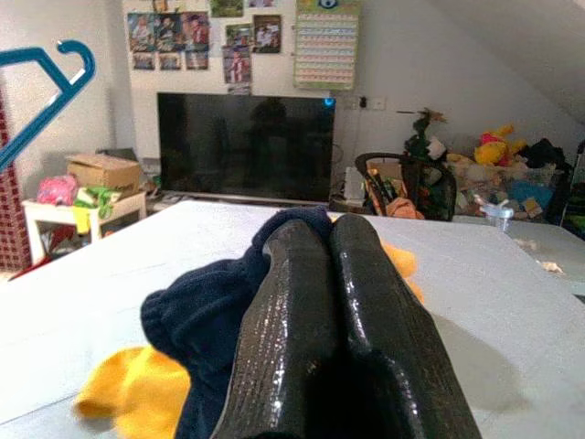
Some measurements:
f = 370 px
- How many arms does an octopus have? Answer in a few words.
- Eight arms
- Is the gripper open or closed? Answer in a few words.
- Closed, or nearly so
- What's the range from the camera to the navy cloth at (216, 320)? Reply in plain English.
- It's about 11.6cm away.
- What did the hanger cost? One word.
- Unknown
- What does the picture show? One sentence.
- A black gripper reaches over a pale surface with navy and yellow cloth on it, in a cluttered room with a black screen, wall photos and a calendar.
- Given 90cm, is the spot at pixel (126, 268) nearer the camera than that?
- Yes.
